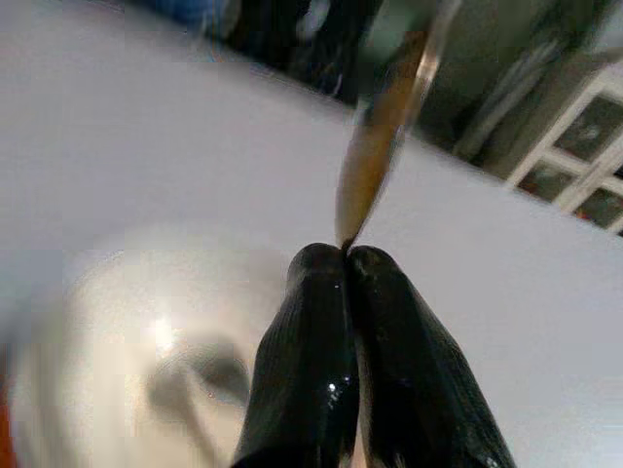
What depth does the camera see the spot at <134, 406> at, in centimeters?

19.1

What's the spatial distance between the bowl @ <146, 322> and the spot at <191, 366>, in centimeters?

3.4

Depth estimate for the bowl @ <146, 322>, please. I need it in centimeters.

20.9

The spot at <152, 436> or the spot at <220, 304>: which one is farther away from the camera?

spot at <220, 304>

Estimate how far from the lens the spot at <206, 412> is. I need it in centimeters.

20.0

